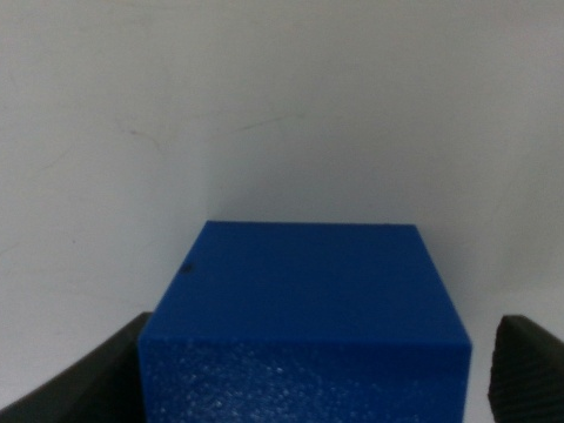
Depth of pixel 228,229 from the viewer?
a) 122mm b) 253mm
a)

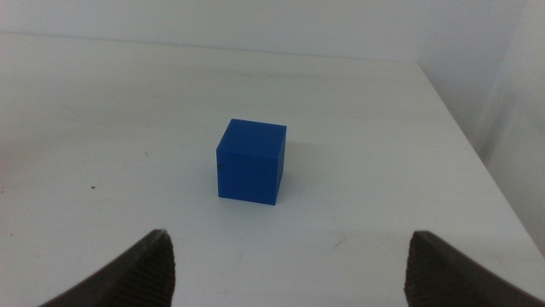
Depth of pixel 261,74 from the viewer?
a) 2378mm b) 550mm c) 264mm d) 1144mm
b)

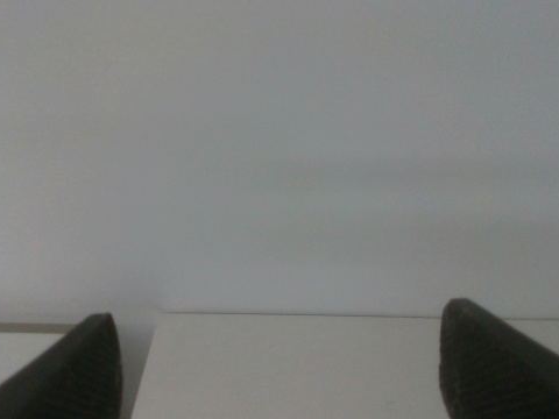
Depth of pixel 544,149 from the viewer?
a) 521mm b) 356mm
a)

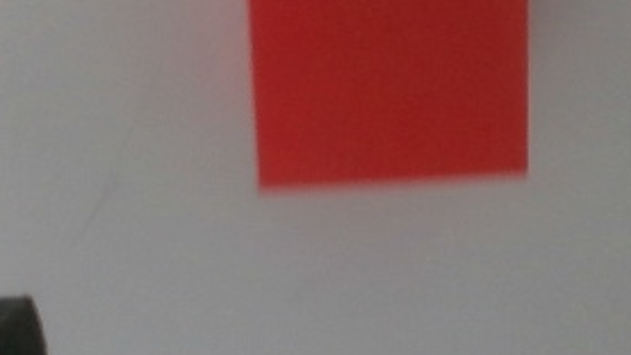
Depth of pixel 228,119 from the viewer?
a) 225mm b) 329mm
a)

